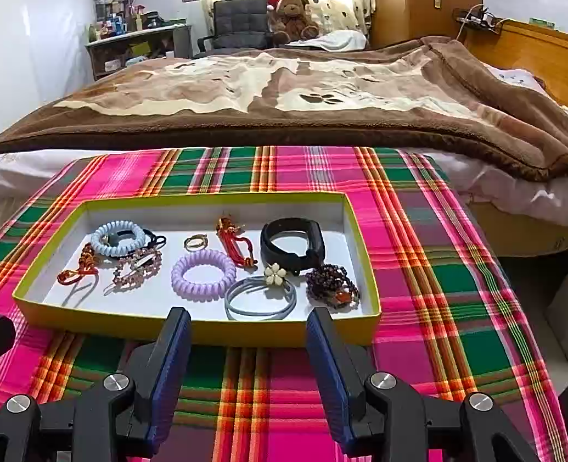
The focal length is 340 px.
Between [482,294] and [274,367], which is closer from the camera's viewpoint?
[274,367]

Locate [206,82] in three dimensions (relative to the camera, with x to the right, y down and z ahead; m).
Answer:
(-0.259, -0.520, 1.075)

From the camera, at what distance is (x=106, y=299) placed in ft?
0.816

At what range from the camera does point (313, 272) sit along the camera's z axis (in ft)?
0.845

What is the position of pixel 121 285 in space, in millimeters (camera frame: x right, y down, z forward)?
(-138, 47, 262)

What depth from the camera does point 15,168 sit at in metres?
0.565

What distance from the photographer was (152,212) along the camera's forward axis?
1.072 ft

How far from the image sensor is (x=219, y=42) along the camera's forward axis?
2236 mm

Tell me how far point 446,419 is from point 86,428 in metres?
0.084

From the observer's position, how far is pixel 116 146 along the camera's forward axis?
615 millimetres

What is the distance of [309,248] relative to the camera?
28.7 centimetres

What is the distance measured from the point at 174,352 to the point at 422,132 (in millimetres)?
615

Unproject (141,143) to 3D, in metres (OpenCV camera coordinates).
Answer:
(-0.278, -0.174, 0.610)

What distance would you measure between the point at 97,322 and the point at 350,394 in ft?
0.653

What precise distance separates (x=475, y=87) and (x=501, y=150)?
661mm

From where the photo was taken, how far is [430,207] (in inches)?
14.09

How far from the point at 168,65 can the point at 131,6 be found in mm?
1274

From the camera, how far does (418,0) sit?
155.2 cm

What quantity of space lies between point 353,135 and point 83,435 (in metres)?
0.603

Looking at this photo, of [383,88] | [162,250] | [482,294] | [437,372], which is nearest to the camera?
[437,372]

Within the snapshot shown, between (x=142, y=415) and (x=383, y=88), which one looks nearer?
(x=142, y=415)

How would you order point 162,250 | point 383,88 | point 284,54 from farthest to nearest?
point 284,54
point 383,88
point 162,250

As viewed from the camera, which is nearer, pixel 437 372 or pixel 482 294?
pixel 437 372
